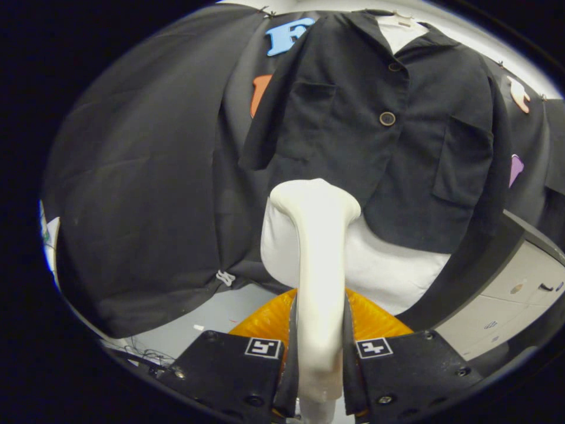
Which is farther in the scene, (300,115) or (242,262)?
(242,262)

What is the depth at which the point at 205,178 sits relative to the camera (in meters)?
0.909

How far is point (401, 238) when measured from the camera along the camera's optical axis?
24.2 cm

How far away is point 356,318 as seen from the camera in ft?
0.287

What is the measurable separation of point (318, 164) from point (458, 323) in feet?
1.633

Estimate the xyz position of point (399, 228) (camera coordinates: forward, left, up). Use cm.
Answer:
(24.0, -17.1, -2.8)

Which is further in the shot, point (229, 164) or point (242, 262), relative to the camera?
point (242, 262)

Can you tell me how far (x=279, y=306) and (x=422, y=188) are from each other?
0.250 m

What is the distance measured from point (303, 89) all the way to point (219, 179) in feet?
2.728

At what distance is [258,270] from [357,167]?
45.66 inches

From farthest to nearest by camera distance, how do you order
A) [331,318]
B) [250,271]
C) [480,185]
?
[250,271] → [480,185] → [331,318]

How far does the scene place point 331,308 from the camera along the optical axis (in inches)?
3.82

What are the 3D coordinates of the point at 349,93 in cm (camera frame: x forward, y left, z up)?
(22.2, -8.9, 21.2)

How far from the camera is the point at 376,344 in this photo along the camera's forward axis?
0.054 m

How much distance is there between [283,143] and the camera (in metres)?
0.297

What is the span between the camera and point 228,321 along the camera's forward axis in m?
0.956

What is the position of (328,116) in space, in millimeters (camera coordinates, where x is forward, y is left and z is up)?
(249, -62, 167)

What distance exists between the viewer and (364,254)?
27.8 centimetres

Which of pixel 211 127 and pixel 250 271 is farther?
pixel 250 271

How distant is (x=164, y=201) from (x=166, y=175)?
13.8 centimetres

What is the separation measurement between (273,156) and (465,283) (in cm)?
47.0

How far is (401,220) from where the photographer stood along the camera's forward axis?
23.6 cm

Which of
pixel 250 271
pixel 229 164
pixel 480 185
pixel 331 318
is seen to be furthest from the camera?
pixel 250 271
